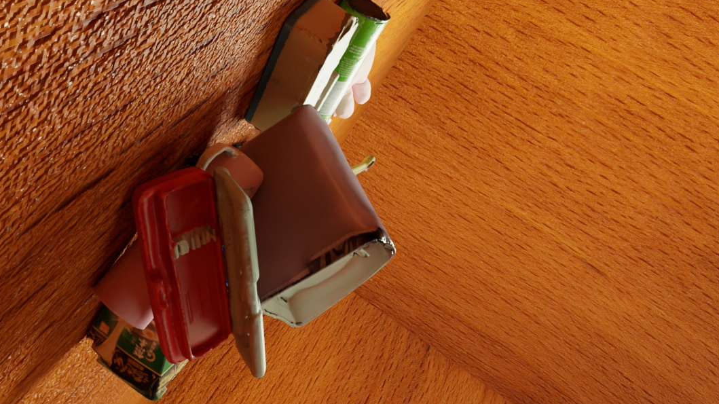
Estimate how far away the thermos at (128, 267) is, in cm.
62.1
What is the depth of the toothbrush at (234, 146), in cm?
71.5
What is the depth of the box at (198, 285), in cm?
56.5
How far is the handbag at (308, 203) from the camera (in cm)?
66.8
